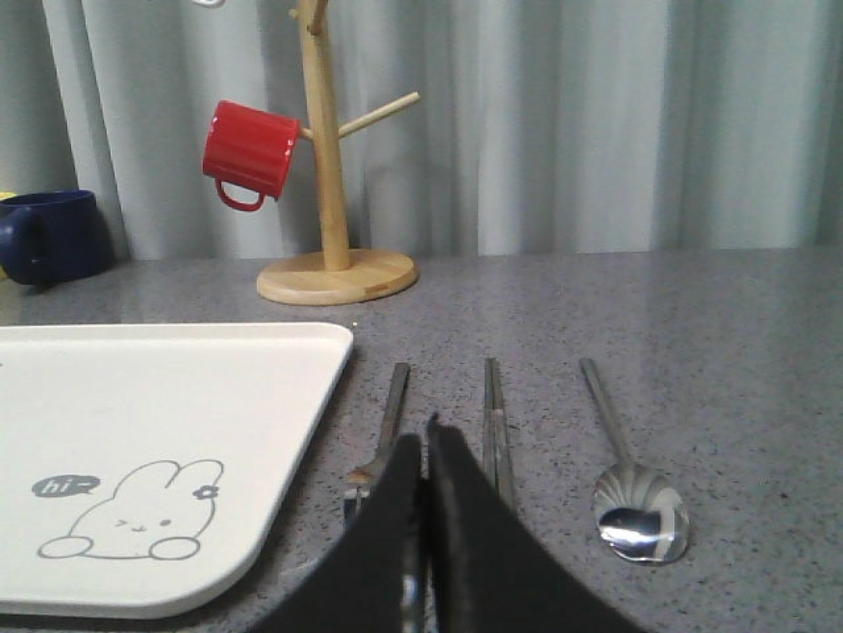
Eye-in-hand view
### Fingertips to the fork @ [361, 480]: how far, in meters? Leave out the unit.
0.181

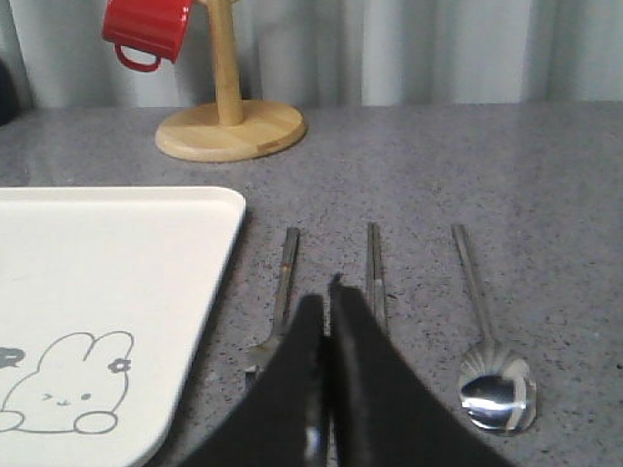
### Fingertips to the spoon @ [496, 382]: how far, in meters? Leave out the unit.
0.210

